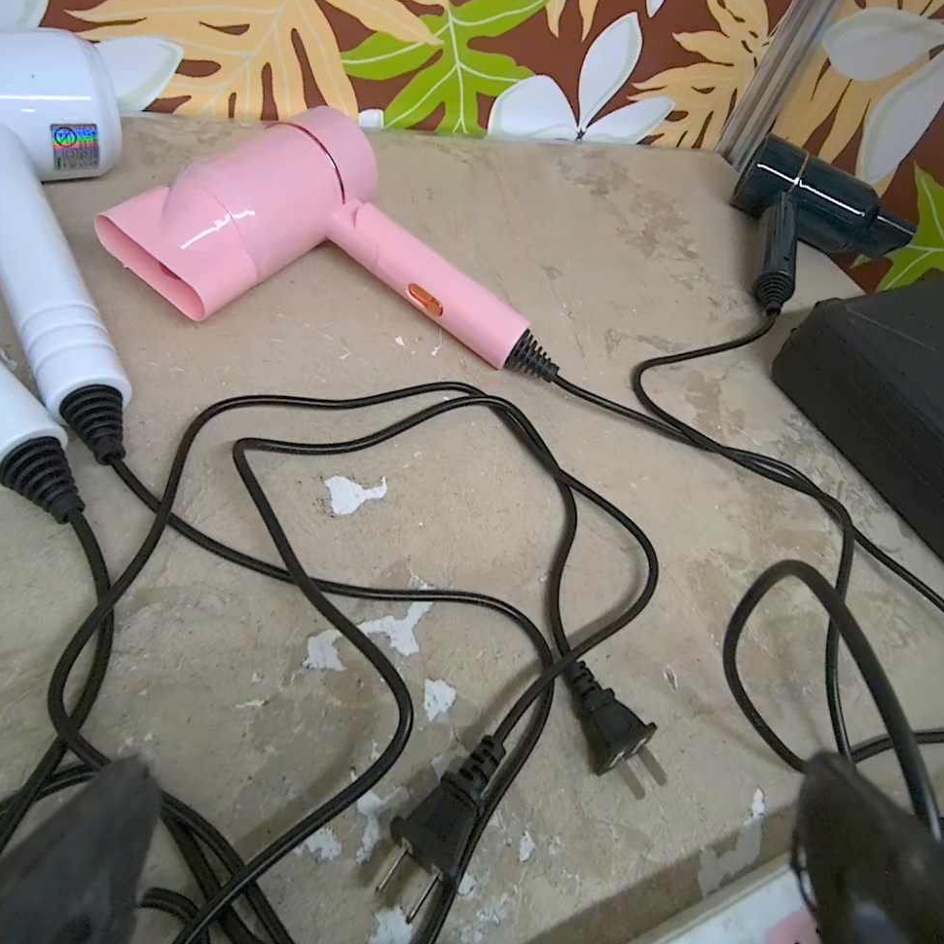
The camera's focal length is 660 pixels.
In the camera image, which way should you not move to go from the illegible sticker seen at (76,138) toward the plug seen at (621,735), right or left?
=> left
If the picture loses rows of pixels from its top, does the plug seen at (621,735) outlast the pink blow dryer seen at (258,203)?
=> yes
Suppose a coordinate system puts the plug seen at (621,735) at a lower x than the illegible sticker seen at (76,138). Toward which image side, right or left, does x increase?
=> left
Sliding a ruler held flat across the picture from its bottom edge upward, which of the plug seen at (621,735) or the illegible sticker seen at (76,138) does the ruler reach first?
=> the plug
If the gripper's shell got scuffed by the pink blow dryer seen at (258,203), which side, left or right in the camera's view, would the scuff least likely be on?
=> right
